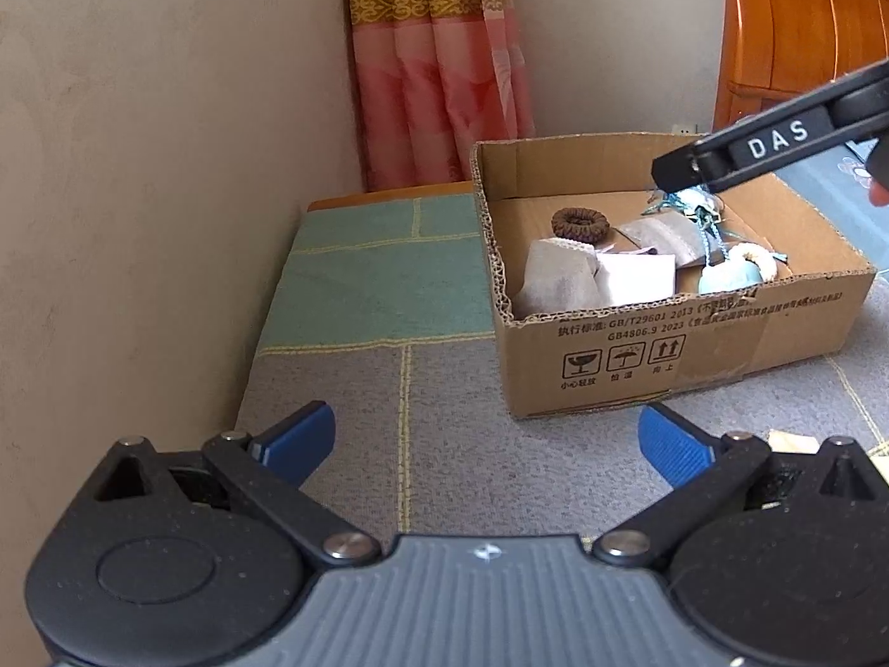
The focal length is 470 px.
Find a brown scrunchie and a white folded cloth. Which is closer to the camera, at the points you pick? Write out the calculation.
Brown scrunchie: pixel (581, 224), depth ≈ 38.0 cm
White folded cloth: pixel (638, 278), depth ≈ 30.7 cm
Compare the depths: 30.7 < 38.0
Answer: white folded cloth
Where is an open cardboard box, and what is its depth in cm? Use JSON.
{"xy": [682, 338], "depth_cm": 23.2}
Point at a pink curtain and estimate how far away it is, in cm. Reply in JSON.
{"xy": [429, 59], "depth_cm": 73.8}
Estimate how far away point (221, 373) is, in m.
0.278
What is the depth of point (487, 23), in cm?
73.3
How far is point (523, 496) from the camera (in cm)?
22.4
